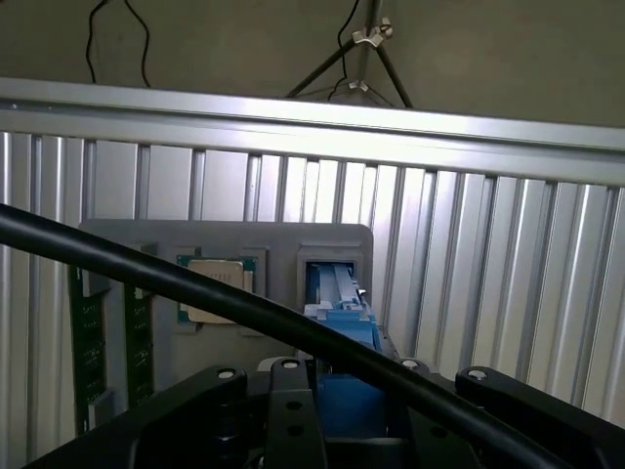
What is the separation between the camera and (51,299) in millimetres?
280

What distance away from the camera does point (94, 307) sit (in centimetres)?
26.2

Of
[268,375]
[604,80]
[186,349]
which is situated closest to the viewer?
[268,375]

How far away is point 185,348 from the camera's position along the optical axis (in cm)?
27.1

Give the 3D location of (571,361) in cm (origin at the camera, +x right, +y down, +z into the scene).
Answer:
(18.0, 8.5, 26.3)

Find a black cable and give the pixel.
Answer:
(145, 269)

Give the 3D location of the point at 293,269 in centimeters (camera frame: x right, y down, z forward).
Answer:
(-1.3, 2.1, 25.9)

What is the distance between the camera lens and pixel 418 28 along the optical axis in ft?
3.551

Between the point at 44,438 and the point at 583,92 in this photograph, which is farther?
the point at 583,92

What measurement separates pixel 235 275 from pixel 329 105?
0.421 ft

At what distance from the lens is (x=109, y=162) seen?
267 mm

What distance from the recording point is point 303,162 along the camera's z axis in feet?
0.856

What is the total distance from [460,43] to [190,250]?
111.8 cm

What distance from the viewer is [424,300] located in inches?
10.39

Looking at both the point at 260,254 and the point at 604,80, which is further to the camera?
the point at 604,80

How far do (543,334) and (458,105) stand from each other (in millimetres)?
973

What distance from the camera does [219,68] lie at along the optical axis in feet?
3.572

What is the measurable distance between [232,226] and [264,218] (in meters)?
0.022
